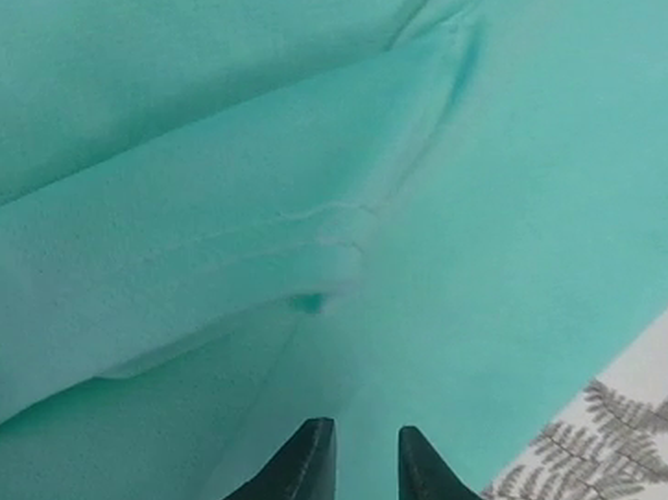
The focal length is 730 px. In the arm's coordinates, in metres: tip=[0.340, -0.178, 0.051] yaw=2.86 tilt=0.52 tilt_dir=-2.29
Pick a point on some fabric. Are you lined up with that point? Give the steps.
Fabric: pixel (465, 148)
Where the gripper would land: (335, 380)
Gap right in the picture ≈ 0.030 m
Gap up in the picture ≈ 0.054 m
Picture right, in the arm's axes = (cos(yaw), sin(yaw)) = (cos(2.86), sin(2.86)) = (-0.961, 0.278)
Picture up, in the arm's axes = (-sin(yaw), cos(yaw)) = (-0.278, -0.961)
Move = gap right × picture right + gap up × picture up = 0.030 × (-0.961, 0.278) + 0.054 × (-0.278, -0.961) = (-0.044, -0.044) m
New position = tip + move = (0.340, -0.178) + (-0.044, -0.044) = (0.296, -0.222) m
Length of the move = √((-0.044)² + (-0.044)²) = 0.062 m
Lined up (within 0.02 m)? 0.062 ≥ 0.02, so no
